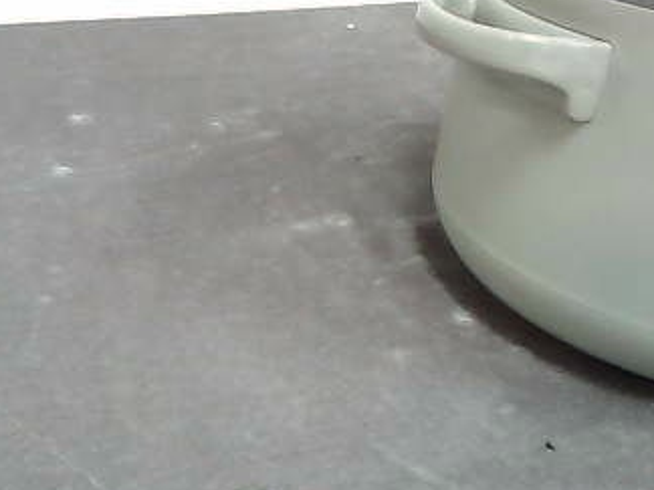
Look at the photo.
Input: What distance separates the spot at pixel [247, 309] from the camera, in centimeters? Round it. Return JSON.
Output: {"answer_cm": 37}
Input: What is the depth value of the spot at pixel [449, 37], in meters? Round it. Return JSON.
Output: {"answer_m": 0.30}
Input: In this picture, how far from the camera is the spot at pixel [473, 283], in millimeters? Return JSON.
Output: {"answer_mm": 401}
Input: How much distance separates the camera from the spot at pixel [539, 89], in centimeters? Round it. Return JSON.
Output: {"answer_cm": 31}
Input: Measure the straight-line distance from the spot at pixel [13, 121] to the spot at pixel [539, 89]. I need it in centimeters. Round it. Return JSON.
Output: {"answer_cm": 33}
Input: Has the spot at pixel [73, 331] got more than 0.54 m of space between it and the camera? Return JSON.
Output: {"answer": false}
